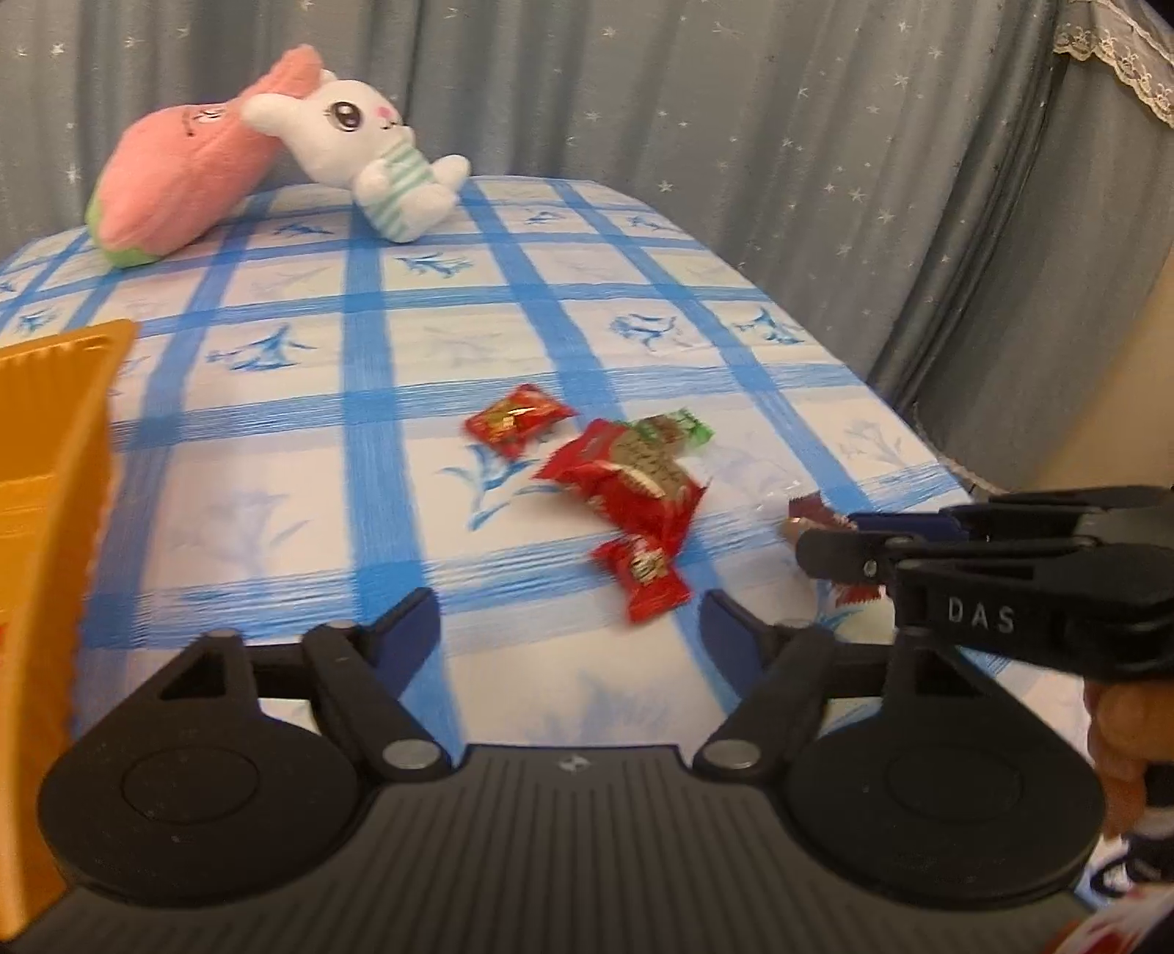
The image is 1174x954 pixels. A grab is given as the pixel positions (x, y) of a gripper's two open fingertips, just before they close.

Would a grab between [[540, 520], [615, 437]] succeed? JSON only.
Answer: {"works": true}

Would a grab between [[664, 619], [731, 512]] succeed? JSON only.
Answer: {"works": false, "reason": "misses"}

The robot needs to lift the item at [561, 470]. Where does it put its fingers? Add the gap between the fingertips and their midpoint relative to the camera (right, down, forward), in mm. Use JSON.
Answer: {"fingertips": [[517, 475], [707, 533]], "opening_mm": 85, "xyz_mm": [17, 17, 231]}

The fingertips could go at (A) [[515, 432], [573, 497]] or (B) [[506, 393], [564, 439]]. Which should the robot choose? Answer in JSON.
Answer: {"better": "B", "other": "finger_hits_object"}

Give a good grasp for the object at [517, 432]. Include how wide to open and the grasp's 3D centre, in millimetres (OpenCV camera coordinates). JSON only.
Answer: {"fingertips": [[492, 398], [553, 448]], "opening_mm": 45, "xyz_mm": [-25, -20, 265]}

